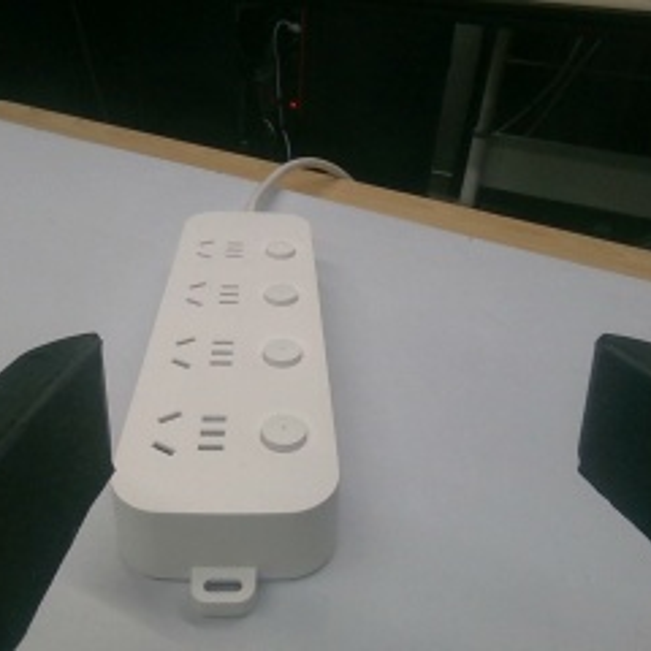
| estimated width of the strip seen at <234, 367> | 6.6 cm |
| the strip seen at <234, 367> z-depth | 21.0 cm |
